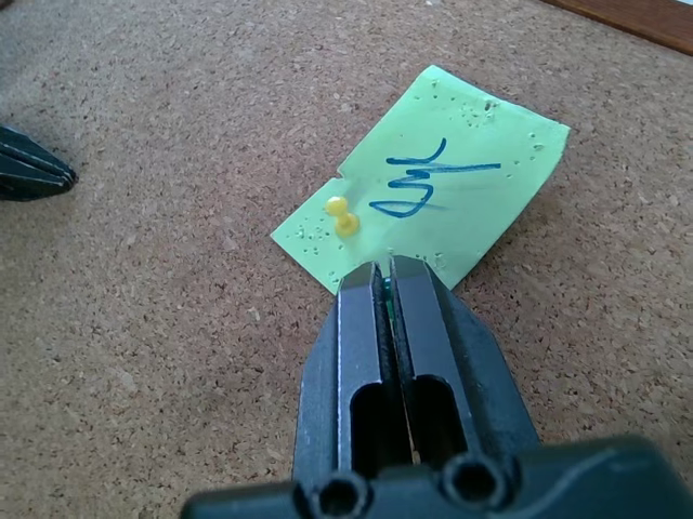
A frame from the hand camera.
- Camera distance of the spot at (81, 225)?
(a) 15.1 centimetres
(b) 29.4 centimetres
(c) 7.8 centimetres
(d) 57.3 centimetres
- a
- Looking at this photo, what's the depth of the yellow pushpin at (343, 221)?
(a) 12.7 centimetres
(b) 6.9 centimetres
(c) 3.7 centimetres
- a
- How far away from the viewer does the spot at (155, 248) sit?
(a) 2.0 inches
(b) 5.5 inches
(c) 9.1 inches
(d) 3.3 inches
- b
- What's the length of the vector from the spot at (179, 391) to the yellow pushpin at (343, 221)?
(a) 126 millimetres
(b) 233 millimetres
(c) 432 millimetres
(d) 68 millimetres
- d
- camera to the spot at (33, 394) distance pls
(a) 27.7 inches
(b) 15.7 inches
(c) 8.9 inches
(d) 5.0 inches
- d
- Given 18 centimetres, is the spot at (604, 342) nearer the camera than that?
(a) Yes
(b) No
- a
